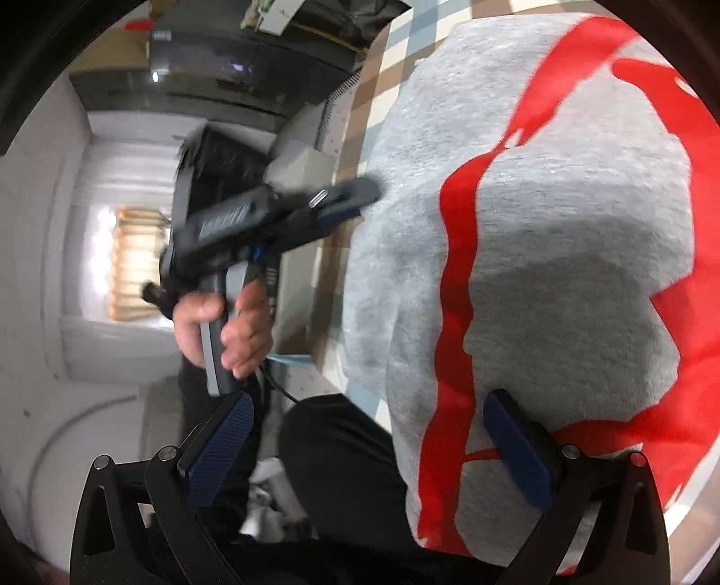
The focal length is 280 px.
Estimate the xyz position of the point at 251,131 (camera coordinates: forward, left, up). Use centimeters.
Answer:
(217.2, 115.7, 183.2)

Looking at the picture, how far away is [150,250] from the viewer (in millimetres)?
3071

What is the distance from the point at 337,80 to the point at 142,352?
3.41 metres

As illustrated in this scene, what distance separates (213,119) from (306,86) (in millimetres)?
1098

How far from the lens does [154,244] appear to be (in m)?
3.09

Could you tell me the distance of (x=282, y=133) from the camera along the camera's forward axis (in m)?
2.31

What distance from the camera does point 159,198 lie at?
2317 millimetres

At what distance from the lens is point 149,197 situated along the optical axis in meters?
2.22

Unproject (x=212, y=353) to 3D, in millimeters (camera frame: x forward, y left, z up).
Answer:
(175, 110, -28)

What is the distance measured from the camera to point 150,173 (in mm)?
2118

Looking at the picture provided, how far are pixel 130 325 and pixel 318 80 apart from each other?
3221 millimetres

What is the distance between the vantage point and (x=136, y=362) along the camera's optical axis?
2.43m

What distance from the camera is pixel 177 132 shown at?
1.92m

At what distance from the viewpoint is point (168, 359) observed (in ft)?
8.84

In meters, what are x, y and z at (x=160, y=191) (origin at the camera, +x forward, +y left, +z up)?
(2.257, 2.310, 1.371)
